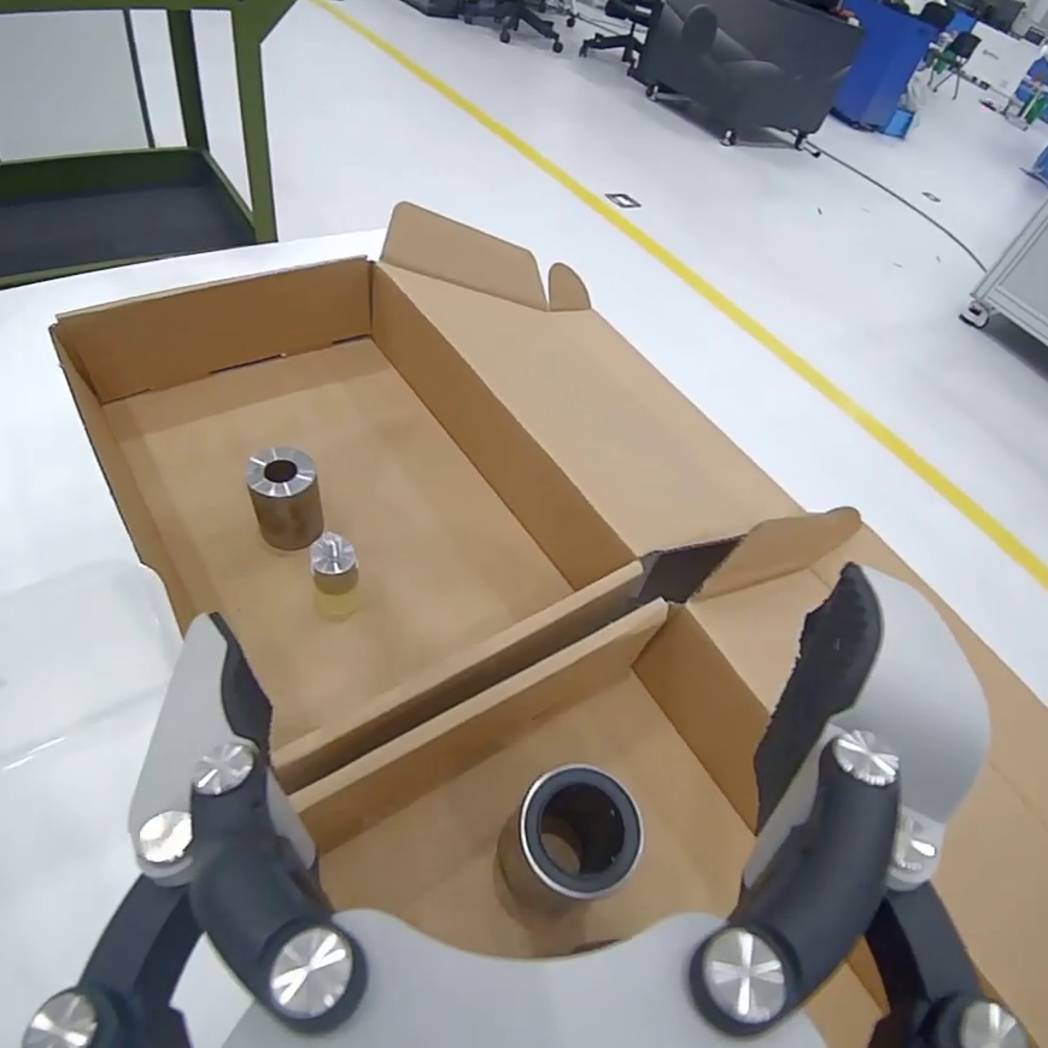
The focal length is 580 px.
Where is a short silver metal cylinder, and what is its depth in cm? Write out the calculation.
Location: (281, 475)
Edges: (275, 448), (295, 550)
Span in the image = sqrt((295 - 275)**2 + (550 - 448)**2) = 104 px
Actual span ~ 6.1 cm
Depth = focal length * actual span / span in the image = 580 * 6.1 / 104 = 34.0 cm
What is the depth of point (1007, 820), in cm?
35.3
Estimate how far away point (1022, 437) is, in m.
1.929
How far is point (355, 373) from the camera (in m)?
0.449
